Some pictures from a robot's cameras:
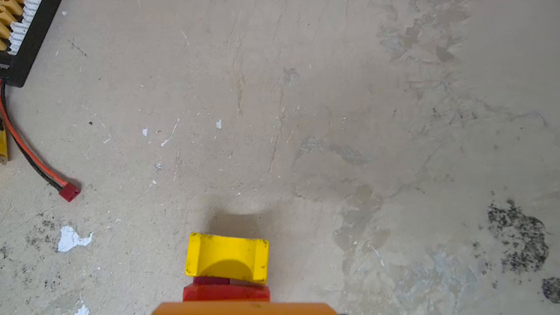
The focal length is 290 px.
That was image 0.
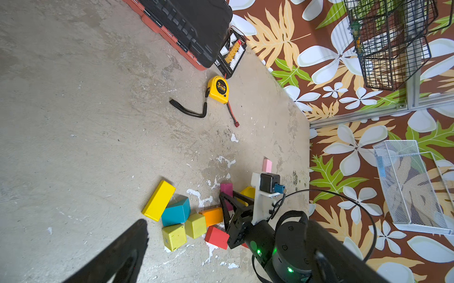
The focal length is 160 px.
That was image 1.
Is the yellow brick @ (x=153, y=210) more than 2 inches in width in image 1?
nope
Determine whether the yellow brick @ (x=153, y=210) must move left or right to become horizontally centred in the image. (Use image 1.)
right
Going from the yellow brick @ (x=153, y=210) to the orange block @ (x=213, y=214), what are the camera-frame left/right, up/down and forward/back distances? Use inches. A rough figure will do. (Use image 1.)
4 to the right, 2 down, 3 forward
